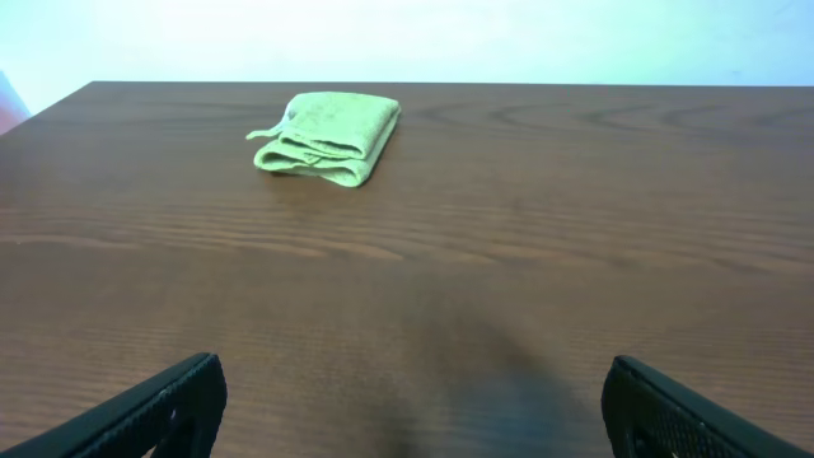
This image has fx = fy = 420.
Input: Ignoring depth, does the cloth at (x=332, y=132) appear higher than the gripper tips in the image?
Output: Yes.
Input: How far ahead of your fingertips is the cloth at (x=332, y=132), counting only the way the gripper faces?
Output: 332 millimetres.
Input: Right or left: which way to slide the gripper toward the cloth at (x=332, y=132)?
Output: Left.
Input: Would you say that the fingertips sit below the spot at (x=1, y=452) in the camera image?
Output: No.
